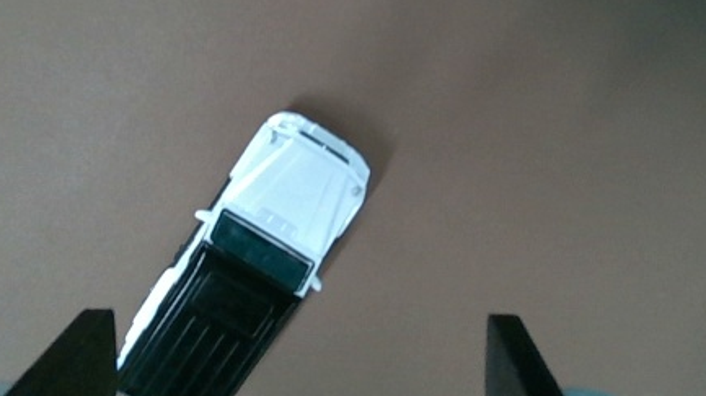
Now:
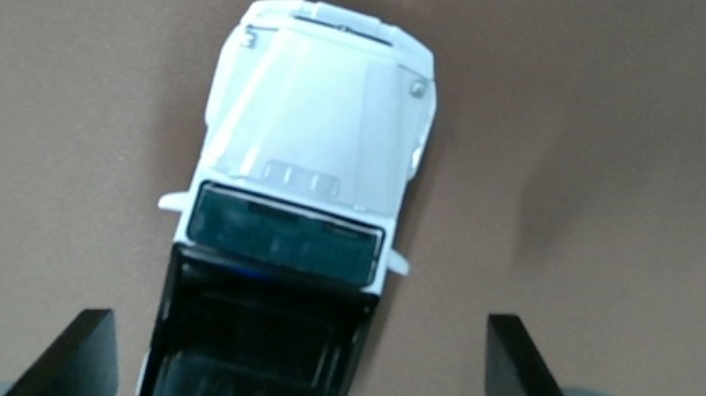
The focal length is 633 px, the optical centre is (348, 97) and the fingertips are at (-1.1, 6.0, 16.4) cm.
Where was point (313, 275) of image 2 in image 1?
[271, 277]
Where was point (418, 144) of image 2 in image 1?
[347, 219]
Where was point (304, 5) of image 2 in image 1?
[306, 124]
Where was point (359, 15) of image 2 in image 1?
[335, 138]
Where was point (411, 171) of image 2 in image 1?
[339, 233]
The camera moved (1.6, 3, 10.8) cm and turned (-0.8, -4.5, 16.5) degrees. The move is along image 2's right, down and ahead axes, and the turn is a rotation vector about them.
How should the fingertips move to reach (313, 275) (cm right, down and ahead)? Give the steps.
Same point in image 1: (271, 277)
Lens distortion: small
Without the rotation = (271, 277) rotated by (0.8, 4.5, -16.5) degrees = (373, 274)
Disparity in x = 373 - 313 = 60 px
Pixels from centre = 373 - 348 = 25 px
Depth = (focal length * move right - pixels from centre * move ahead) / disparity = (633 * 1.6 - 25 * 10.8) / 60 = (1012.8 - 270) / 60 = 742.8 / 60 = 12.4 cm
Right of the camera = (x - centre x) * depth / focal length = (313 - 348) * 12.4 / 633 = -0.7 cm
Down from the camera = (y - centre y) * depth / focal length = (275 - 97) * 12.4 / 633 = 3.5 cm
From the fingertips = (right, down, depth) - fingertips = (-0.7, 3.5, 12.4) - (-1.1, 6.0, 16.4) = (0.4, -2.5, -4.0) cm
Would the fingertips close on that exact spot? no
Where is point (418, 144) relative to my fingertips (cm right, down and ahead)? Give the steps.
Same point in image 1: (347, 219)
Lens distortion: small
Without the rotation = (347, 219) rotated by (0.8, 4.5, -16.5) degrees = (430, 199)
Disparity in y = 199 - 144 = 55 px
Pixels from centre = 199 - 97 = 102 px
Depth = (focal length * move down - pixels from centre * move ahead) / disparity = (633 * 3 - 102 * 10.8) / 55 = (1899 - 1101.6) / 55 = 797.4 / 55 = 14.5 cm
Right of the camera = (x - centre x) * depth / focal length = (418 - 348) * 14.5 / 633 = 1.6 cm
Down from the camera = (y - centre y) * depth / focal length = (144 - 97) * 14.5 / 633 = 1.1 cm
From the fingertips = (right, down, depth) - fingertips = (1.6, 1.1, 14.5) - (-1.1, 6.0, 16.4) = (2.7, -4.9, -1.9) cm
Would the fingertips close on that exact spot? no
